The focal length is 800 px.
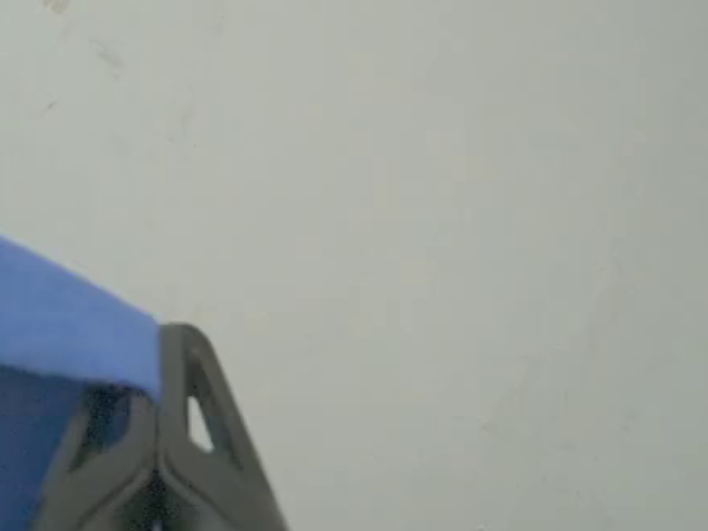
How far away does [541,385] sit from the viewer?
448 millimetres

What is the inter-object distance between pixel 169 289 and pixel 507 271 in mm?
185

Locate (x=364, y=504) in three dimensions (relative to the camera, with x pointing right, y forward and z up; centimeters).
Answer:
(0.4, 46.4, -13.4)

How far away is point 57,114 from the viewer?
47.0 cm

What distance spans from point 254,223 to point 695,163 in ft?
0.732

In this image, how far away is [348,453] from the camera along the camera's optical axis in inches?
18.16

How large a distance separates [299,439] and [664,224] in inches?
8.61

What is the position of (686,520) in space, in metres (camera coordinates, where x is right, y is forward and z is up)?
(0.162, 0.450, -0.128)

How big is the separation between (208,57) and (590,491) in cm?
31.1

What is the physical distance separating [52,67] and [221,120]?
0.380ft

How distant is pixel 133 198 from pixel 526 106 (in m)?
0.222

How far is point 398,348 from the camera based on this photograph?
45.3 cm

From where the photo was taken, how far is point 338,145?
452mm

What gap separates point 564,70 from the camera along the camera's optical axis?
44.2 cm

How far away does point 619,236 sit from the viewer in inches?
17.43

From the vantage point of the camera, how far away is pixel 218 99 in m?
0.458

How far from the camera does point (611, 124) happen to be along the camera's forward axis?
0.441 metres

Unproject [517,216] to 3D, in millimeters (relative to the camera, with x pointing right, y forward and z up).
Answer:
(82, 446, 25)
